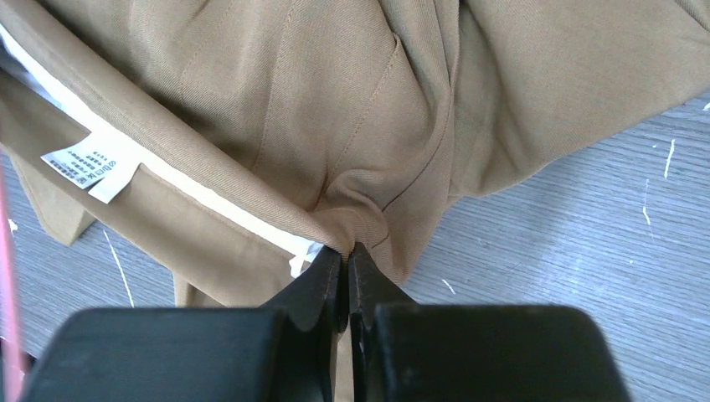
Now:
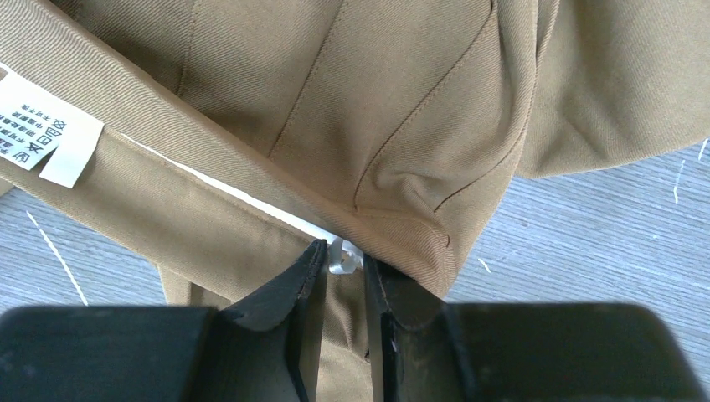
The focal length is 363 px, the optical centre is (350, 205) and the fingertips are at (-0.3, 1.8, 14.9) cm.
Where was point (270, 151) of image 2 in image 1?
[252, 167]
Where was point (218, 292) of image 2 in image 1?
[211, 295]
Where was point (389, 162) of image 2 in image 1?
[345, 169]
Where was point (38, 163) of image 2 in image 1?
[89, 185]
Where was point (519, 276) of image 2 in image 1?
[485, 299]
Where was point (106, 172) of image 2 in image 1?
[137, 196]
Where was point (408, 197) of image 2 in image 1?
[359, 200]
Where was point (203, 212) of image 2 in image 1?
[202, 228]
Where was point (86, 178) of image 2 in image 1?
[123, 199]
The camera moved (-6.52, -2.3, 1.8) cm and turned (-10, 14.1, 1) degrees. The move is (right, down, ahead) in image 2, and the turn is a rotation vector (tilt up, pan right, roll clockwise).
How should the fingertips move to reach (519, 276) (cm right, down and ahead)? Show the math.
Match in image 1: (485, 299)
Lens distortion: small
Corrected for the turn = (485, 299) rotated by (10, -14.1, -1) degrees = (389, 229)
Disparity in x = 389 − 519 = -130 px
Pixels from centre = 389 − 350 = 39 px
Depth = (focal length × move right − pixels from centre × move ahead) / disparity = (363 × (-6.52) − 39 × 1.8) / (-130) = (-2366.76 − 70.2) / (-130) = -2436.96 / (-130) = 18.7 cm
Right of the camera = (x − centre x) × depth / focal length = (519 − 350) × 18.7 / 363 = 8.7 cm
Down from the camera = (y − centre y) × depth / focal length = (276 − 205) × 18.7 / 363 = 3.7 cm
From the fingertips = (right, down, depth) − fingertips = (8.7, 3.7, 18.7) − (-0.3, 1.8, 14.9) = (9.0, 1.9, 3.8) cm
Would closing now pinch that exact spot? no
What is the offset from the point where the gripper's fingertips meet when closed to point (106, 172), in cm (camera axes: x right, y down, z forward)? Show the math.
Match in image 1: (137, 196)
Lens distortion: small
Corrected for the turn = (137, 196) rotated by (10, -14.1, -1) degrees = (-15, 128)
Disparity in x = -15 − 106 = -121 px
Pixels from centre = -15 − 350 = -365 px
Depth = (focal length × move right − pixels from centre × move ahead) / disparity = (363 × (-6.52) − (-365) × 1.8) / (-121) = (-2366.76 − (-657)) / (-121) = -1709.76 / (-121) = 14.1 cm
Right of the camera = (x − centre x) × depth / focal length = (106 − 350) × 14.1 / 363 = -9.5 cm
Down from the camera = (y − centre y) × depth / focal length = (172 − 205) × 14.1 / 363 = -1.3 cm
From the fingertips = (right, down, depth) − fingertips = (-9.5, -1.3, 14.1) − (-0.3, 1.8, 14.9) = (-9.2, -3.1, -0.8) cm
Would closing now pinch that exact spot? no
